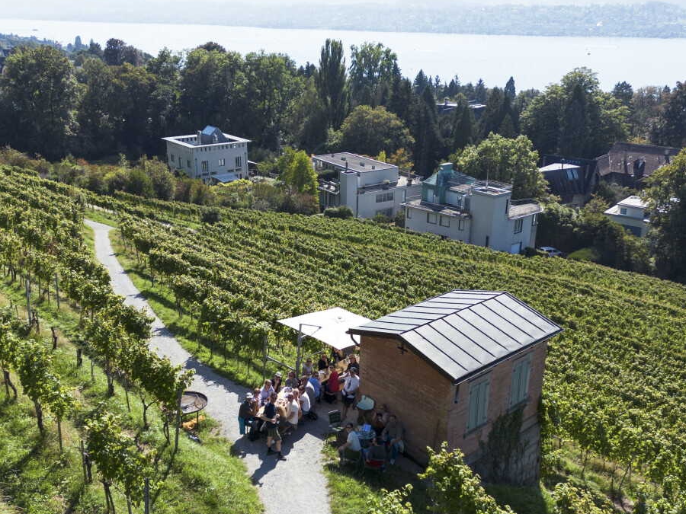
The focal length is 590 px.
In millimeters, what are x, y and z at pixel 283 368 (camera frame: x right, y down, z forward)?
(-2263, 4235, 22135)

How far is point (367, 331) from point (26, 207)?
3363cm

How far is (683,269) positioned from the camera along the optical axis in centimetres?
6746

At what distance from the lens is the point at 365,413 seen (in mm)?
17619

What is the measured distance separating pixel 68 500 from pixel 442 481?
327 inches

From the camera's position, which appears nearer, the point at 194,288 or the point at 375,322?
the point at 375,322

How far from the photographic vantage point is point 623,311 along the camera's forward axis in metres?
46.8

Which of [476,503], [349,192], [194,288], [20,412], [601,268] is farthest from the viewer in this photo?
[349,192]

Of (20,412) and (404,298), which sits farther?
(404,298)

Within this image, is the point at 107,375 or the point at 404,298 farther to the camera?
the point at 404,298

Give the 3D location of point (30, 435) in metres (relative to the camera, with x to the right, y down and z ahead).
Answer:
(-8.04, 4.60, 14.85)

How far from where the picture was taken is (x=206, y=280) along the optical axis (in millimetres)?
29829

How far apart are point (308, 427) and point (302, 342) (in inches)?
218

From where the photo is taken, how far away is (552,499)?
58.6 feet

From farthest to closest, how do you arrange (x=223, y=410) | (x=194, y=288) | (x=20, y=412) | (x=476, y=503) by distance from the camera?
1. (x=194, y=288)
2. (x=223, y=410)
3. (x=20, y=412)
4. (x=476, y=503)

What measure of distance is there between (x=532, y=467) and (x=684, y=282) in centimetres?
5743

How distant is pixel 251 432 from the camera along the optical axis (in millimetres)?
17049

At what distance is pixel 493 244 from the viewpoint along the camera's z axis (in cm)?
6668

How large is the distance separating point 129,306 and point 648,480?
1948 centimetres

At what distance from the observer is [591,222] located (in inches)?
2852

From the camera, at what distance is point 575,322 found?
139 feet

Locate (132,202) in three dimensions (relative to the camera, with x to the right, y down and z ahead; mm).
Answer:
(-21817, -5561, 61049)

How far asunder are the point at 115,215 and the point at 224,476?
44121 mm
